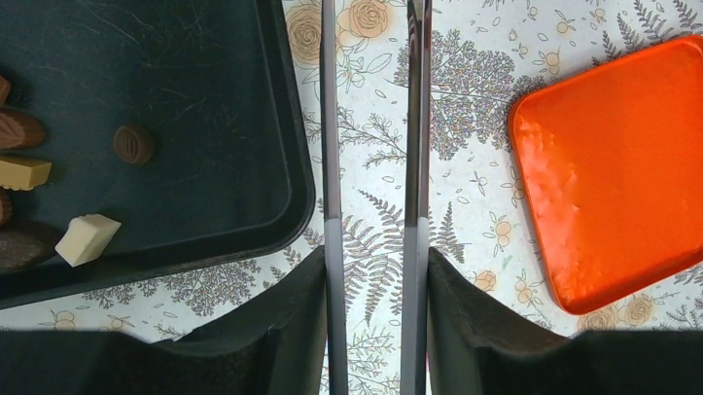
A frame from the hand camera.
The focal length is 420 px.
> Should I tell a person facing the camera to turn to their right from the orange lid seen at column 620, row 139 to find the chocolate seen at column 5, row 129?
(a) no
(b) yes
(b) yes
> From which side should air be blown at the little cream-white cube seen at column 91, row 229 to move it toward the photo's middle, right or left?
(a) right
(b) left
(b) left
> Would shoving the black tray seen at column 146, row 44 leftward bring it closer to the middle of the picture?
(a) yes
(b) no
(b) no
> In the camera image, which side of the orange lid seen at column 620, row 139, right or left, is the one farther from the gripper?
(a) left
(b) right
(b) right
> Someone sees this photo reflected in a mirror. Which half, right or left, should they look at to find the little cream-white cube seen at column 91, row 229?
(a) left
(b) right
(b) right
